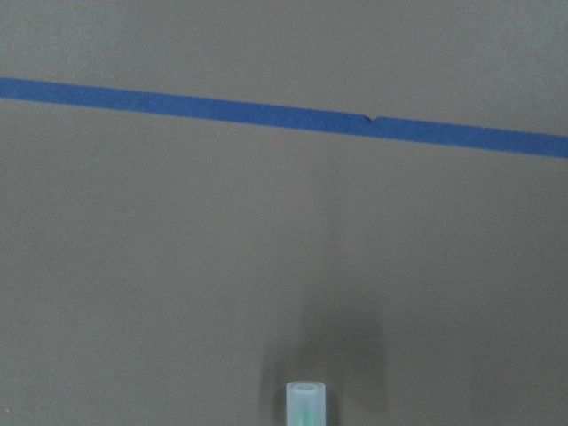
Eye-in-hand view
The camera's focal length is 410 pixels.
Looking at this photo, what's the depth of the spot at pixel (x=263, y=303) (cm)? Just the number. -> 18.0
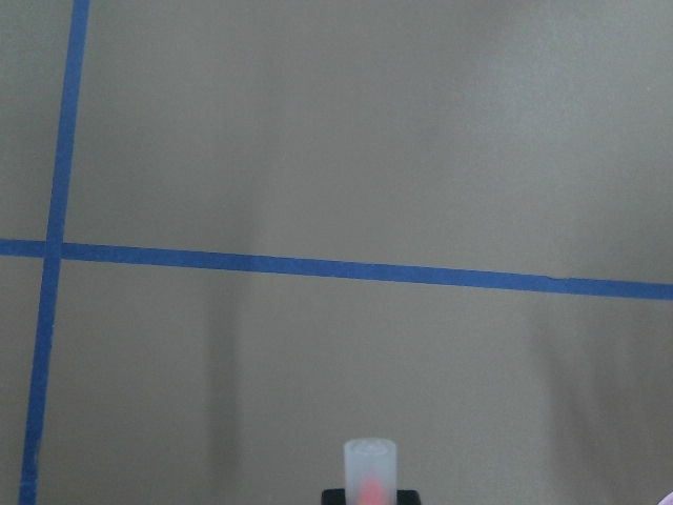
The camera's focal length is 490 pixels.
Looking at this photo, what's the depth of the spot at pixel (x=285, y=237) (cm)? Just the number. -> 29.9
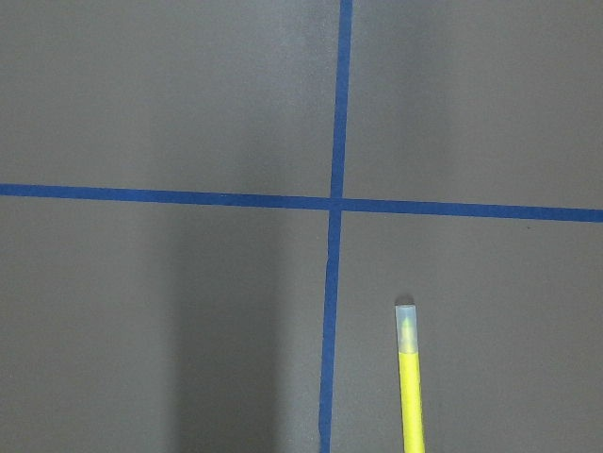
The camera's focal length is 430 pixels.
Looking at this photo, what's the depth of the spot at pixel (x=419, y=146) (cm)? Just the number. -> 35.2
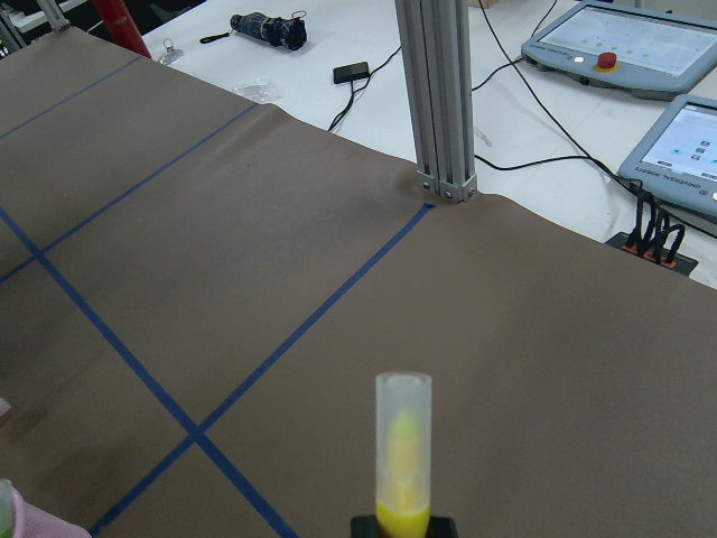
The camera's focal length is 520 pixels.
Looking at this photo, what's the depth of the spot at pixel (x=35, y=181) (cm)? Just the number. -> 83.3
